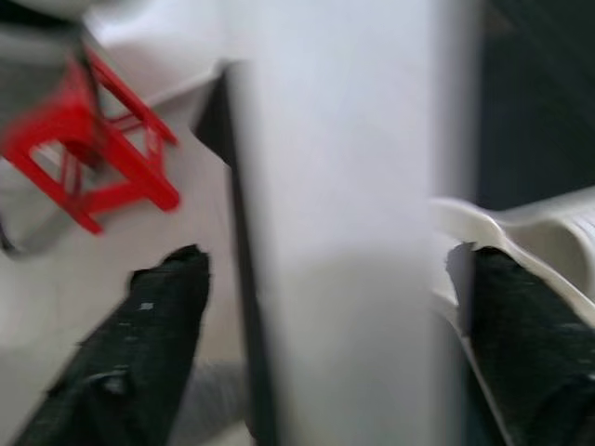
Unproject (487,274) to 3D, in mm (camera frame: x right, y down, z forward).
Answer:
(40, 11, 79)

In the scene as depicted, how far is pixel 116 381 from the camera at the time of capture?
0.058 metres

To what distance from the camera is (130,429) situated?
0.064 meters

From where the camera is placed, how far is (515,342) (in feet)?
0.274

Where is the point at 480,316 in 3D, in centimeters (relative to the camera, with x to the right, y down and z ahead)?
(4.0, 2.1, 8.1)

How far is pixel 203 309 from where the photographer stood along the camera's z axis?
99 millimetres

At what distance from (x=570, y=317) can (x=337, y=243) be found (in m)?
0.043

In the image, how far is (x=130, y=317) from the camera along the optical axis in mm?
70

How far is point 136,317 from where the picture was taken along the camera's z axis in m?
0.070

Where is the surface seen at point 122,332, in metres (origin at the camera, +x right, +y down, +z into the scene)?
(-0.030, 0.020, 0.066)

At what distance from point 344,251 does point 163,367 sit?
3.9 centimetres

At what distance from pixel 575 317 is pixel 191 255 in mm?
81

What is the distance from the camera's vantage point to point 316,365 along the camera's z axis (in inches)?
2.87

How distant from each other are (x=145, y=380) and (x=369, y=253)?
4.4 cm

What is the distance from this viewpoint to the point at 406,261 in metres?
0.068

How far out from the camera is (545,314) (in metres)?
0.069

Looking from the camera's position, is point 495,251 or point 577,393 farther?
point 495,251

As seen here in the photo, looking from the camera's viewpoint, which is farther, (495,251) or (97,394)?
(495,251)

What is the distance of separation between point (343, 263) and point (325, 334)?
15 mm

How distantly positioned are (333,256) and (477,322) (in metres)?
0.037
